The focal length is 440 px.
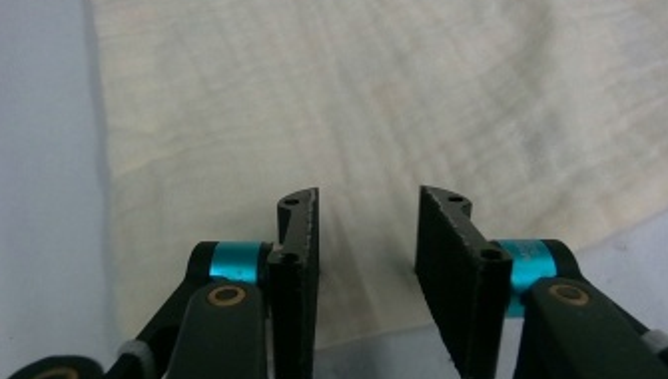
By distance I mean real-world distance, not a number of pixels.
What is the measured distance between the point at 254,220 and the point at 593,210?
90mm

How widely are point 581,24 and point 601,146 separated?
0.04 metres

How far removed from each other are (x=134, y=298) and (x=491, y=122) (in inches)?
4.23

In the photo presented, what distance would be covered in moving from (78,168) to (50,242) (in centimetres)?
2.2

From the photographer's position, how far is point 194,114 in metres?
0.13

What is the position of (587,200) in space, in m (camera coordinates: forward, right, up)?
(0.117, 0.068, -0.003)

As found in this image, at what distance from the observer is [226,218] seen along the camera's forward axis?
0.11 m

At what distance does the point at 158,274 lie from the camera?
0.355ft

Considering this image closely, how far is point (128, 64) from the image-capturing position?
0.14 metres

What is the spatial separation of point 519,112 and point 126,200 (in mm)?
114

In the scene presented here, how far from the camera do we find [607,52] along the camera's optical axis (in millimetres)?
136

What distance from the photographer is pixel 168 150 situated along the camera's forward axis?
4.82 inches

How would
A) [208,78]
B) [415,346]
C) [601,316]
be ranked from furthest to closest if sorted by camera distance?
1. [208,78]
2. [415,346]
3. [601,316]

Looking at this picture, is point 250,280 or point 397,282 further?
point 397,282

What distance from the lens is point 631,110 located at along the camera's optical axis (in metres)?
0.13

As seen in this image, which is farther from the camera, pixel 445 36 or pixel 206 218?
pixel 445 36

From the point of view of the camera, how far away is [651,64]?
135 millimetres

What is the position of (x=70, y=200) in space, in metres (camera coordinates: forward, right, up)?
(0.117, -0.072, -0.003)

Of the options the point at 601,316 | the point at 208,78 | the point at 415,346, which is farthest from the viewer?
the point at 208,78

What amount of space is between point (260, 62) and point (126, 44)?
4.4 cm

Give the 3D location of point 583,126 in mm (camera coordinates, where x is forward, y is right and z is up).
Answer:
(126, 71, 18)

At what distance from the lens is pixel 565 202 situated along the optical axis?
0.12 m

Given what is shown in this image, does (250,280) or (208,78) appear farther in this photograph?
(208,78)
